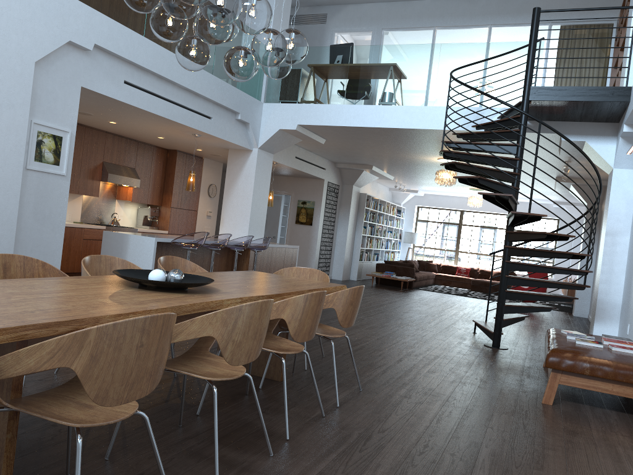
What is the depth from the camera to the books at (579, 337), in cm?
532.4
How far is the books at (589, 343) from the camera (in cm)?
505.7
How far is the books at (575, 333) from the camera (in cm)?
563.8
